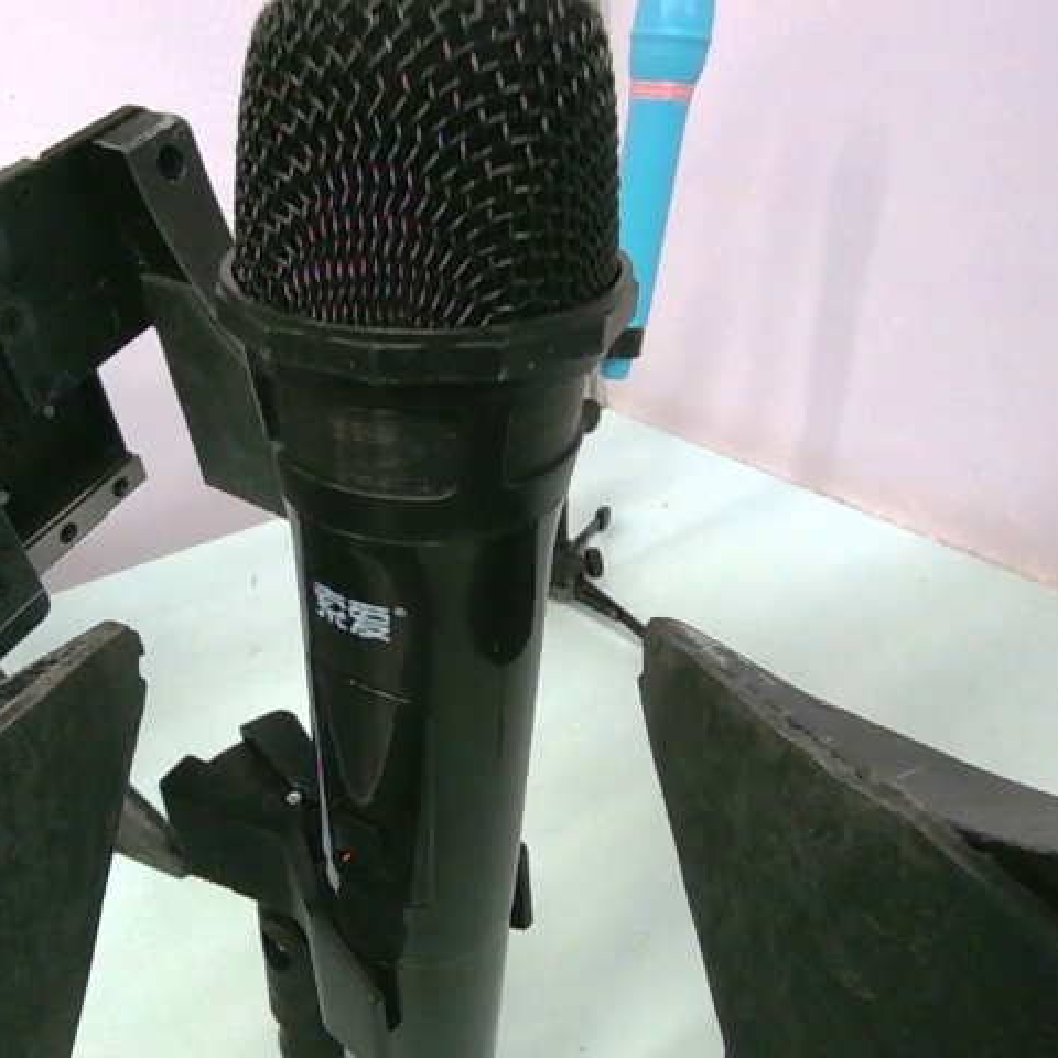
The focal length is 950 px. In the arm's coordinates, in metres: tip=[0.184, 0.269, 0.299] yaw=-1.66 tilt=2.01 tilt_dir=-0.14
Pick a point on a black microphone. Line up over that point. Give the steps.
Black microphone: at (428, 296)
Spot straight below the gripper: (423, 899)
Gap right in the picture ≈ 0.011 m
Gap up in the picture ≈ -0.018 m (measured parallel to the ground, though from here the point appears above the landing spot)
Picture right, in the arm's axes = (cos(yaw), sin(yaw)) = (cos(-1.66), sin(-1.66)) = (-0.089, -0.996)
Picture up, in the arm's axes = (-sin(yaw), cos(yaw)) = (0.996, -0.089)
Move = gap right · picture right + gap up · picture up = 0.011 · (-0.089, -0.996) + (-0.018) · (0.996, -0.089) = (-0.019, -0.009) m
Target = tip + move = (0.184, 0.269) + (-0.019, -0.009) = (0.165, 0.260) m
Distance to move = √((-0.019)² + (-0.009)²) = 0.021 m
Lined up already (within 0.02 m)? 0.021 ≥ 0.02, so no
